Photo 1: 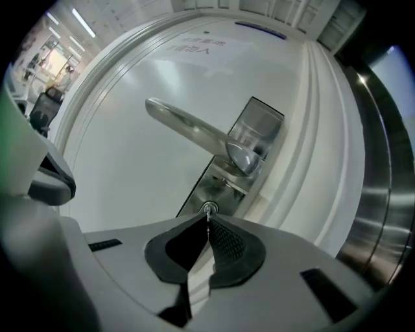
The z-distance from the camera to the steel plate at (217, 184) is 128 millimetres.
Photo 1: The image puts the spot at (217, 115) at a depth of 151 millimetres.
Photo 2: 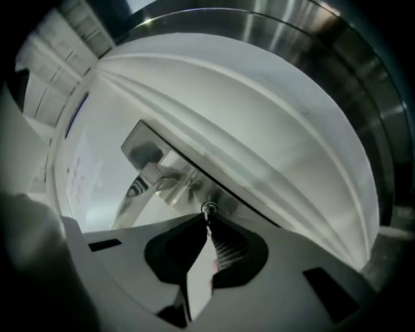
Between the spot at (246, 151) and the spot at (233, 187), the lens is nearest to the spot at (246, 151).
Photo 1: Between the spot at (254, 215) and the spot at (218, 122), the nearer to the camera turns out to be the spot at (254, 215).
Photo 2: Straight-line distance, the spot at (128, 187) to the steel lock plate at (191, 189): 124 millimetres.
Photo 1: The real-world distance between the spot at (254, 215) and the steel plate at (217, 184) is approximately 64 millimetres.
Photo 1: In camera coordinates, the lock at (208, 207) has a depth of 125 millimetres.
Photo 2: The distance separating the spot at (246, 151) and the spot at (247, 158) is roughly 7 millimetres.
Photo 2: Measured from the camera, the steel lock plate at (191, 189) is 125 millimetres away.
